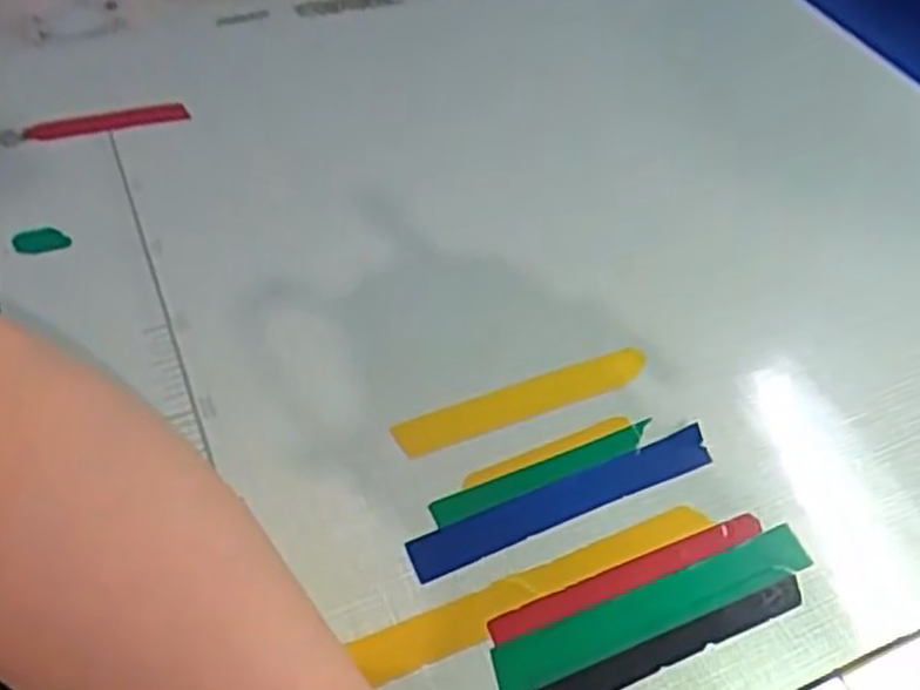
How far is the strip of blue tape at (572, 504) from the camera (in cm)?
31.1
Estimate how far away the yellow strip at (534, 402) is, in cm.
33.7
